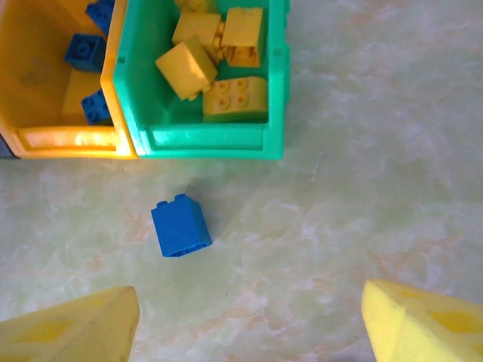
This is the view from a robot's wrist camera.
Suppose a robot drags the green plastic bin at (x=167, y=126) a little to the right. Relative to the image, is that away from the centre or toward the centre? Toward the centre.
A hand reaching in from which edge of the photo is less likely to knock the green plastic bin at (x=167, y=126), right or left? Right.
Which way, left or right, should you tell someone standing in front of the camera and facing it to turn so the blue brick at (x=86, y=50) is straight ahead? Right.
